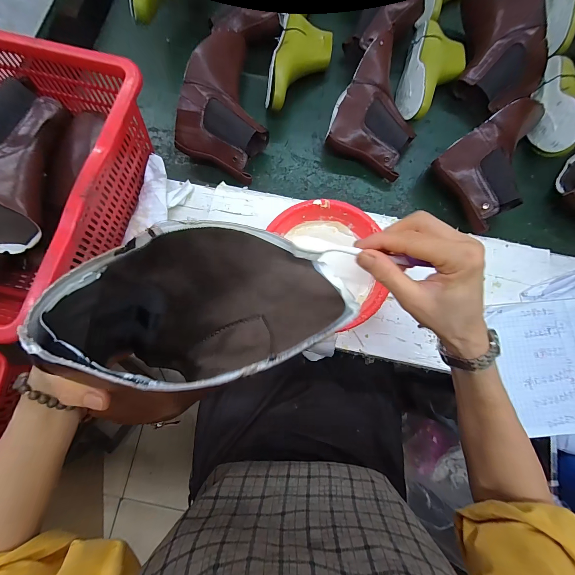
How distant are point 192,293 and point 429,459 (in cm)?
62.6

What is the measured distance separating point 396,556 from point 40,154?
59.1cm

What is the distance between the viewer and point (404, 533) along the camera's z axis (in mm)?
220

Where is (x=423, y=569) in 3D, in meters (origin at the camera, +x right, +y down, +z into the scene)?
(0.094, 0.195, 0.188)

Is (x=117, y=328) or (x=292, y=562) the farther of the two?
(x=117, y=328)

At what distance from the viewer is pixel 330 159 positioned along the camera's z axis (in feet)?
1.775

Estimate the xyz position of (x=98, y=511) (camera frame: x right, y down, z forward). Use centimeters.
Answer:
(-70.5, 83.8, 101.3)

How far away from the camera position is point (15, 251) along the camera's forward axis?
0.359 m

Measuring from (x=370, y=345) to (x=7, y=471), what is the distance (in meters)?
0.447

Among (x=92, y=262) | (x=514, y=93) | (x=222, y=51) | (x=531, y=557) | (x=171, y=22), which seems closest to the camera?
(x=92, y=262)

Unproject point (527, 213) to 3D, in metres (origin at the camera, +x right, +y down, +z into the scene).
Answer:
(0.505, -0.155, 0.570)

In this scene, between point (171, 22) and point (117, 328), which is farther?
point (171, 22)

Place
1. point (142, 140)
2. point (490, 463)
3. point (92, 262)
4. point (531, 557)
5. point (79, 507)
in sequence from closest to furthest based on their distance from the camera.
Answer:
point (92, 262), point (531, 557), point (490, 463), point (142, 140), point (79, 507)

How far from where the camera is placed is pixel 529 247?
0.476m

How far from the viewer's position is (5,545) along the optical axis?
0.261m

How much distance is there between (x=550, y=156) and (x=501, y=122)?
0.473 ft

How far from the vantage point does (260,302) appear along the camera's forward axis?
256mm

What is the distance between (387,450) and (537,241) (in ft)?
1.553

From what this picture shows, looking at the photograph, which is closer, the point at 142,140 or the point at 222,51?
the point at 142,140

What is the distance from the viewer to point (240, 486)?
26.3cm

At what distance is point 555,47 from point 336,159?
0.517 metres

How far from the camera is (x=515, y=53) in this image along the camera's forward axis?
515mm

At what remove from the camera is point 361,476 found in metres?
0.281
